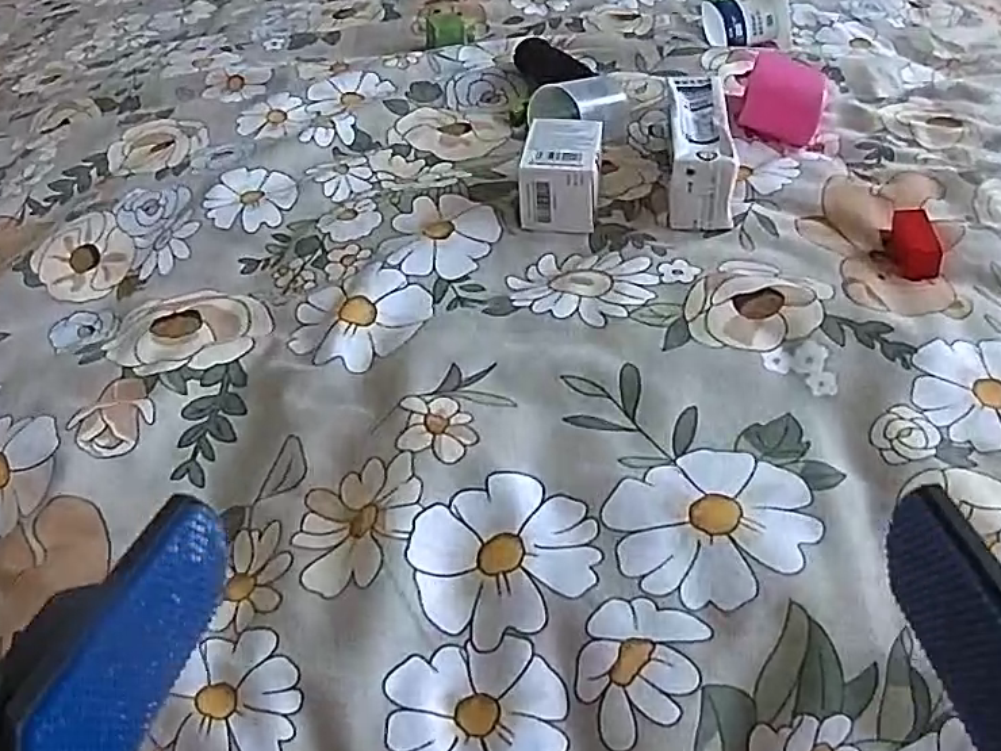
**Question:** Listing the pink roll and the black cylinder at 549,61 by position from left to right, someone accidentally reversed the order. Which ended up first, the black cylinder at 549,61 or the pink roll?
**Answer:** the pink roll

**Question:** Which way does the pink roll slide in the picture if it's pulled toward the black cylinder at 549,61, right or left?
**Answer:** left

